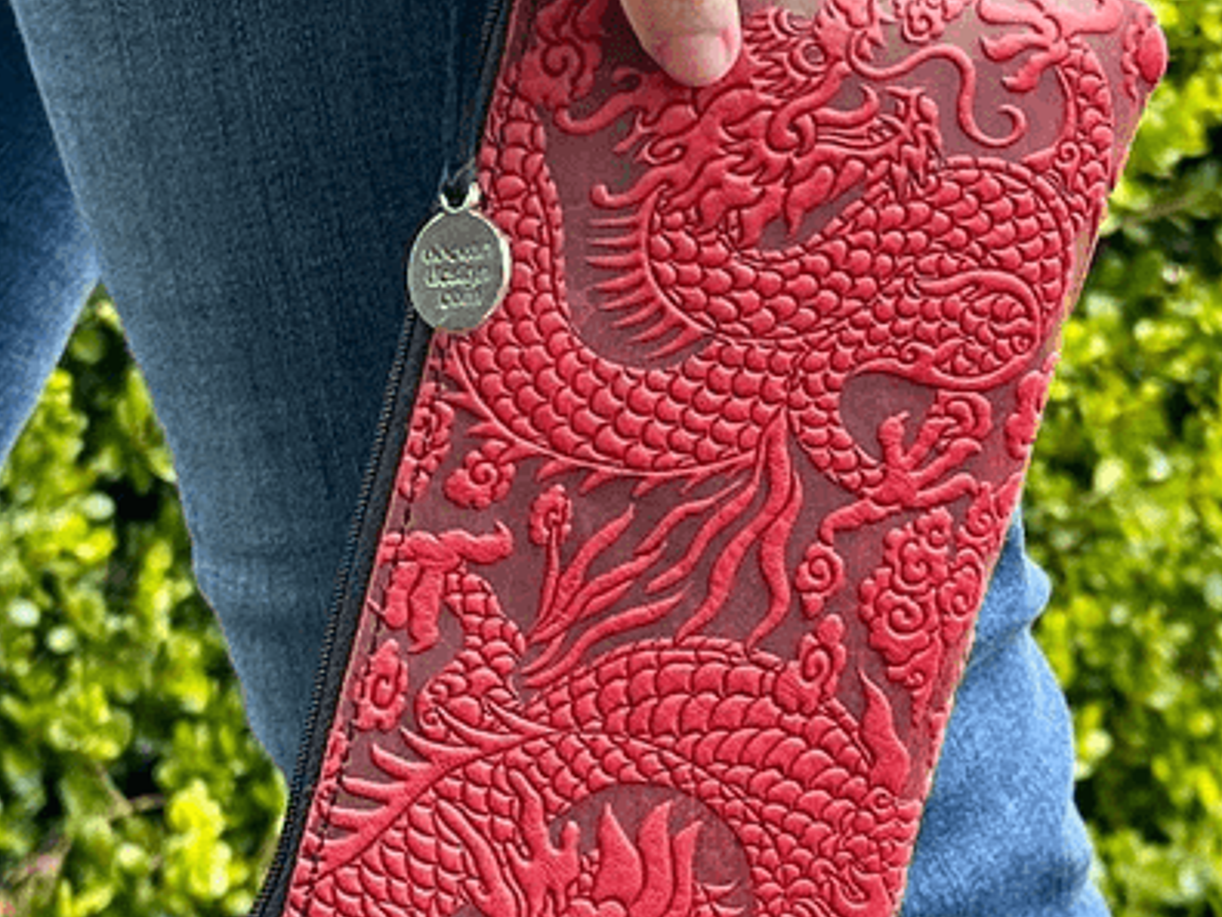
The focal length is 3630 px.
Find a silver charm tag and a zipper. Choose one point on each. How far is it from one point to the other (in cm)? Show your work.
Silver charm tag: at (458, 267), depth: about 62.2 cm
Zipper: at (396, 415), depth: about 62.7 cm
Gap in the image plane: about 2.8 cm
Depth gap = 62.7 - 62.2 = 0.5 cm
Straight-line distance = sqrt(gap in the image plane^2 + depth gap^2) = sqrt(2.8^2 + 0.5^2) = 2.8 cm
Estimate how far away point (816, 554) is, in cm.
64.5
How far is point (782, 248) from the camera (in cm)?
63.4
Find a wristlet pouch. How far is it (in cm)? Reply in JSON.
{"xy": [689, 504], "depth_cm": 63.8}
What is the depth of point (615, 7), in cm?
61.9
